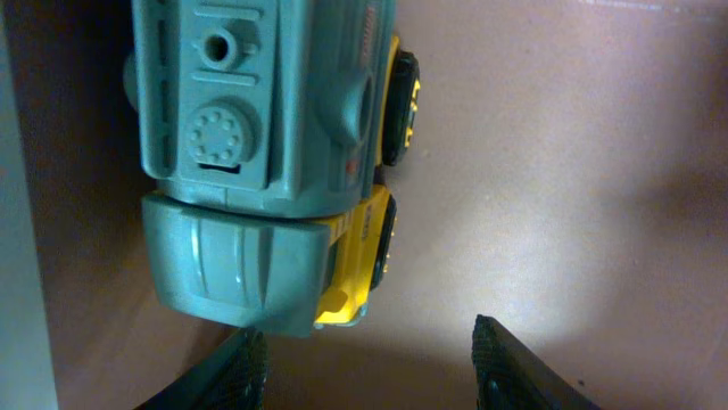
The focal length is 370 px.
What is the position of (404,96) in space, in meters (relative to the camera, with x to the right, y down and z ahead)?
(0.012, -0.030, 0.104)

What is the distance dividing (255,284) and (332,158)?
3.3 centimetres

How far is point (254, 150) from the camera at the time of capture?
7.5cm

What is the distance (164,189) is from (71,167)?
1.7cm

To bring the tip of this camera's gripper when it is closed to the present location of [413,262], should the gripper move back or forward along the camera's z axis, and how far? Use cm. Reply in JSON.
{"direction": "forward", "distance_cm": 4.7}

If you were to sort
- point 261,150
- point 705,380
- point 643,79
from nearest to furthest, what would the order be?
point 261,150, point 643,79, point 705,380

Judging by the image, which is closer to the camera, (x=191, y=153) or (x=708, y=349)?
(x=191, y=153)

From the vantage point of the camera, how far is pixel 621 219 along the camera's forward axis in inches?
4.91

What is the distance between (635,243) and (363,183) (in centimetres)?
10.0

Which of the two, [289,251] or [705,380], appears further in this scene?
[705,380]

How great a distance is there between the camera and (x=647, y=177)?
120mm

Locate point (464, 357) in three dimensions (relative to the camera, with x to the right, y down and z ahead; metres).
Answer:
(0.042, 0.062, 0.149)

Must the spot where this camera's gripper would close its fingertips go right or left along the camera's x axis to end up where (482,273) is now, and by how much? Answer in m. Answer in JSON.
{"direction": "right", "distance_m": 0.046}

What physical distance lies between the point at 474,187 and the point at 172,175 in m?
0.095

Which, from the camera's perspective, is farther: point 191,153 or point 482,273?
point 482,273

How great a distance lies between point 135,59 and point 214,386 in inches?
2.50

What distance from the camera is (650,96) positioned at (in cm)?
11.3

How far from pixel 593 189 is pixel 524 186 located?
0.022m

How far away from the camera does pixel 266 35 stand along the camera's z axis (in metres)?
0.068

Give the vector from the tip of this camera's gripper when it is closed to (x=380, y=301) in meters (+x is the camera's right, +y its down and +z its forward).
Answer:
(0.008, 0.004, 0.053)

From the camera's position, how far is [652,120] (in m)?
0.115

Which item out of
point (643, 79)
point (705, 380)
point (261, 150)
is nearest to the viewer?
point (261, 150)

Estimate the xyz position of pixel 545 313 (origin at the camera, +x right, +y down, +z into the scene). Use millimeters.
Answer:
(70, 42, 138)

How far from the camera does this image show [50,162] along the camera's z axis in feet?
0.228

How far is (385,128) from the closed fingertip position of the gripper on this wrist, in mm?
58

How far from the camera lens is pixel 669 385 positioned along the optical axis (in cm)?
13.8

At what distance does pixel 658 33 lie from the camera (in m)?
0.108
